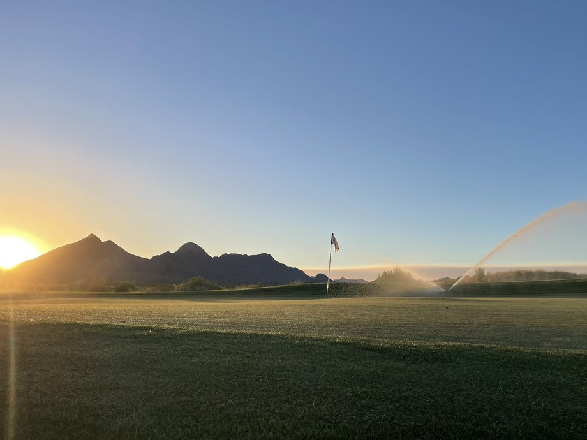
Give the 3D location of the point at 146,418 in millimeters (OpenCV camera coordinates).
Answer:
(-1472, 2007, 4397)

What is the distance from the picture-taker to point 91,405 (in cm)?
480

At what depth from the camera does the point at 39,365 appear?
6.59m

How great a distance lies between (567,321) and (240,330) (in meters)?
13.3

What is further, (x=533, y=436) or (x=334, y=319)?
(x=334, y=319)

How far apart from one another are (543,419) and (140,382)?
4.87 meters

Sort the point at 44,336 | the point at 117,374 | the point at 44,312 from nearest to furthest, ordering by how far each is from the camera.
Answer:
the point at 117,374
the point at 44,336
the point at 44,312

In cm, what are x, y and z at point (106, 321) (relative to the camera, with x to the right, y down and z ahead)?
(-539, 299, 1290)

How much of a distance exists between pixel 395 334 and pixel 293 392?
7.37 metres

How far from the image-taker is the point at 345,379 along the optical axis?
6.08m

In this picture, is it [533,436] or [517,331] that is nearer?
[533,436]

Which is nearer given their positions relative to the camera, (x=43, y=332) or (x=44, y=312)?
(x=43, y=332)

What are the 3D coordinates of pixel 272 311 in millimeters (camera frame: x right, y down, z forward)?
(-1001, 4427, 20880)

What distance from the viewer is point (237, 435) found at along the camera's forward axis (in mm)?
4042

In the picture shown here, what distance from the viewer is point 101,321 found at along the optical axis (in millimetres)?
13164

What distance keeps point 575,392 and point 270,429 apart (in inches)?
164

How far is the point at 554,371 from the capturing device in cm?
669

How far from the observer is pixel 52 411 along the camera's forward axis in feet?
15.0

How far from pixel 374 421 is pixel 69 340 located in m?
6.77

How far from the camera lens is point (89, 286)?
5859 cm

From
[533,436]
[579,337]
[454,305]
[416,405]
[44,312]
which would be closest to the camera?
[533,436]

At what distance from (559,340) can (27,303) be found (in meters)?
26.3

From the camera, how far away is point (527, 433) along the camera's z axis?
413 centimetres
